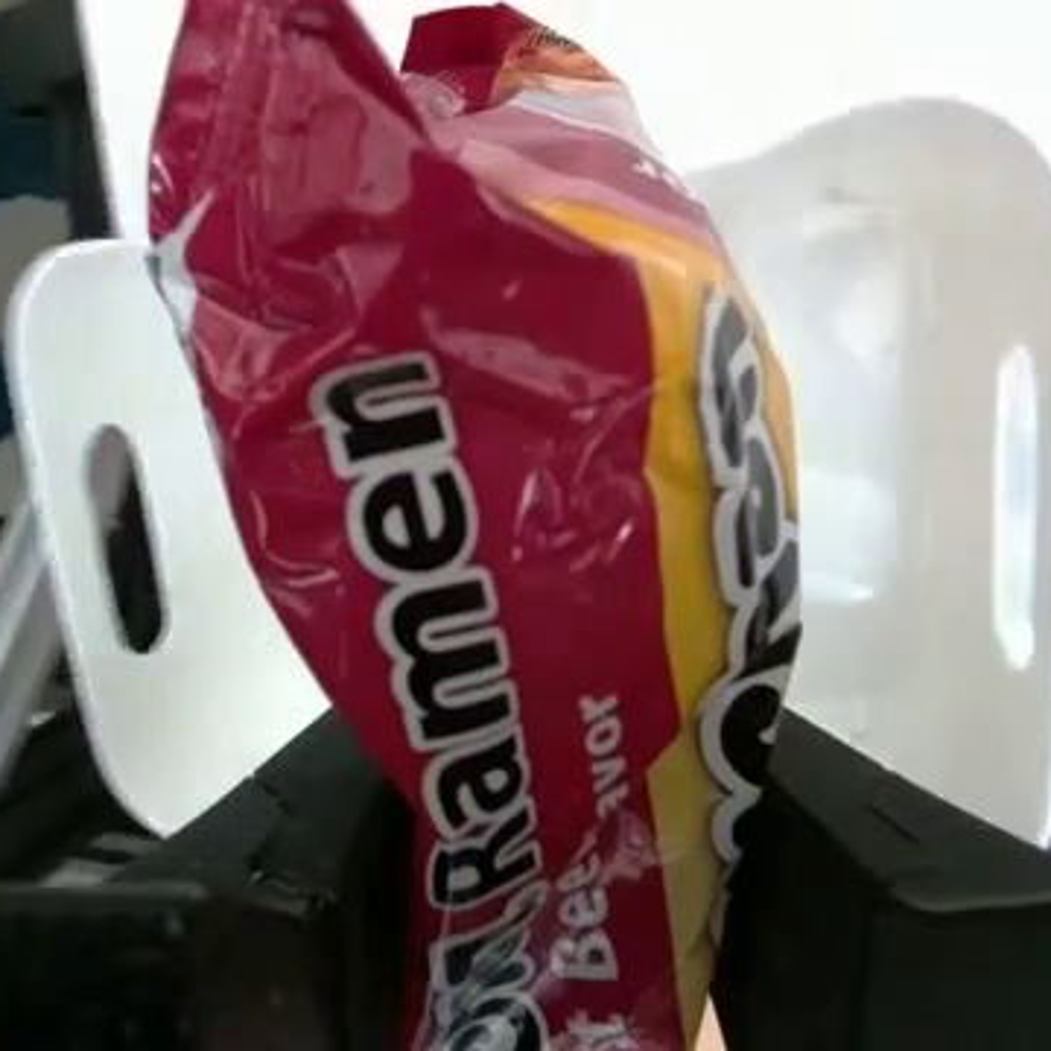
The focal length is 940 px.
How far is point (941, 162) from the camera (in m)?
0.202
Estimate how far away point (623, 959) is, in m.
0.075
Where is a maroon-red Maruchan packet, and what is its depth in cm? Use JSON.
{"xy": [491, 378], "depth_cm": 6.0}
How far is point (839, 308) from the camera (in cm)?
21.6
